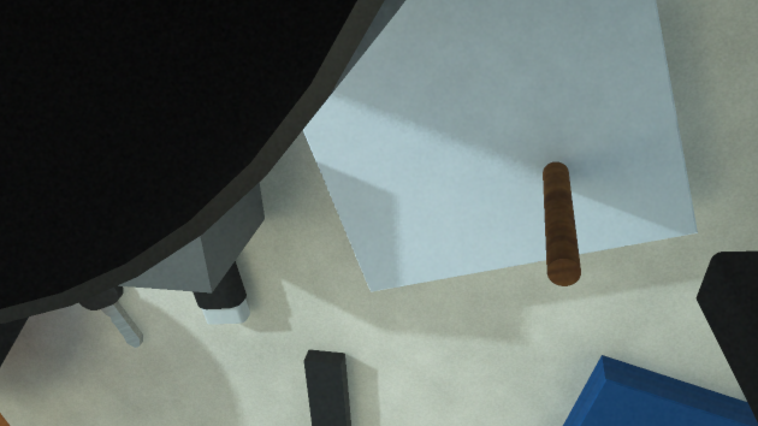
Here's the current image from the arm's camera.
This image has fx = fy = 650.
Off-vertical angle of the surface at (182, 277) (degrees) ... 90
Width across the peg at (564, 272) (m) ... 0.007
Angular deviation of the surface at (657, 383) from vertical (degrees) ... 0
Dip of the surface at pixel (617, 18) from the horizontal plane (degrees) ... 0
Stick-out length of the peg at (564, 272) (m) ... 0.046
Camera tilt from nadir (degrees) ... 32
